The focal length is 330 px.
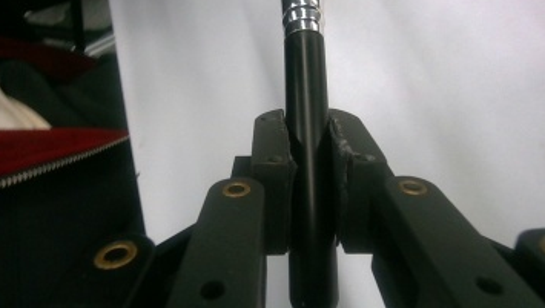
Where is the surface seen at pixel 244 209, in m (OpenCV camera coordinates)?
(-0.006, 0.011, 0.068)

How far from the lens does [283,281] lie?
15.8 cm

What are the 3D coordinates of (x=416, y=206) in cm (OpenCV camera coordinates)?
(2.9, 1.1, 6.7)

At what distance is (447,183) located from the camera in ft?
0.504

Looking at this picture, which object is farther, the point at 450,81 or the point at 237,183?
the point at 450,81

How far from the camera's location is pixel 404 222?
63mm

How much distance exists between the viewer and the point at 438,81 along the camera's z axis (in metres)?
0.172

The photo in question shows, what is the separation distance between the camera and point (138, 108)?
8.94 inches

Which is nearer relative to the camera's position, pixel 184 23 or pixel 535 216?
pixel 535 216

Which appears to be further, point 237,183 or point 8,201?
point 8,201

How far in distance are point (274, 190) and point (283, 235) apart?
0.036ft

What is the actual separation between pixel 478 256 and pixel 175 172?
0.171 metres

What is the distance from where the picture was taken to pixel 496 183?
14.7 cm

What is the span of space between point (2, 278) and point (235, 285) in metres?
0.169

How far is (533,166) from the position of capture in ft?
0.478

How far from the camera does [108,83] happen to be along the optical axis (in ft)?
1.006

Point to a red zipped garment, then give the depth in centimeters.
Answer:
(25, 152), 19.5 centimeters

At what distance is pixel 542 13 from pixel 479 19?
0.029 m

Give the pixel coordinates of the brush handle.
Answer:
(309,80)
